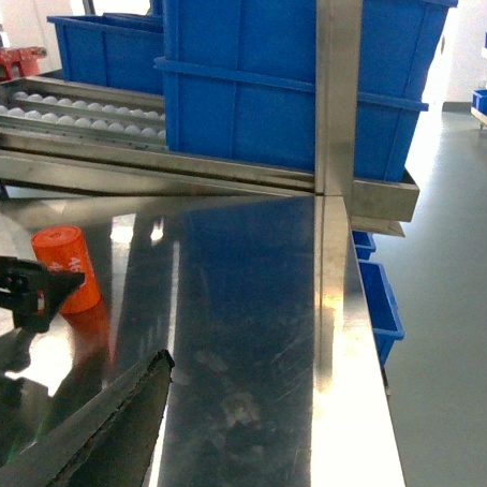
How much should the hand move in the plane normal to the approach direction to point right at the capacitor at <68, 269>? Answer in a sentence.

The alignment correction needed for the capacitor at <68, 269> in the tool frame is 0.25 meters left and 0.15 meters down.

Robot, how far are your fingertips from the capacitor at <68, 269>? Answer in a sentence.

The gap from the gripper tips to the capacitor at <68, 269> is around 0.41 meters.

